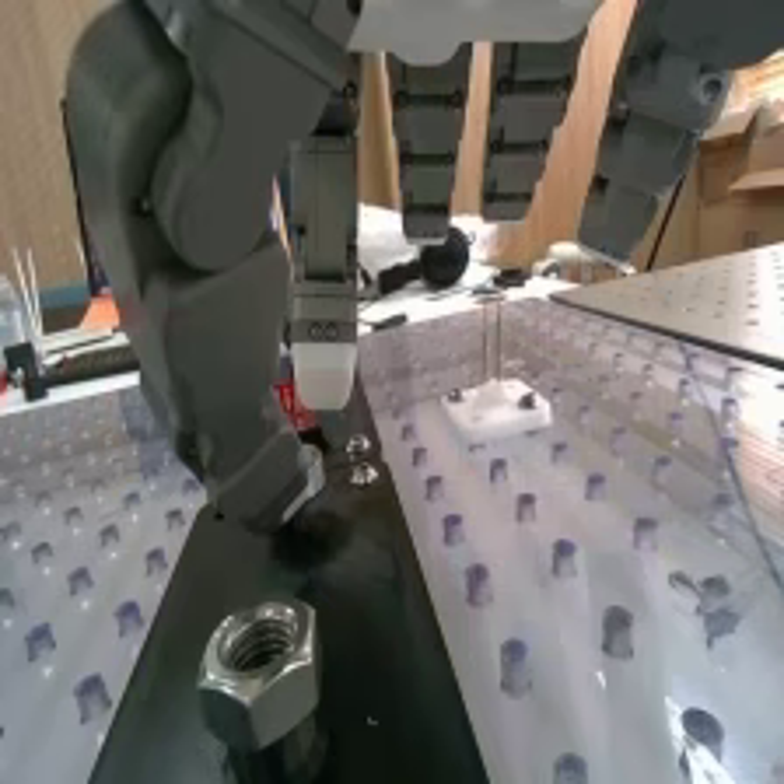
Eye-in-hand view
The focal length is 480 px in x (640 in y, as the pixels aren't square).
object width the steel nut (cm): 1.8
depth at the steel nut (cm): 7.4
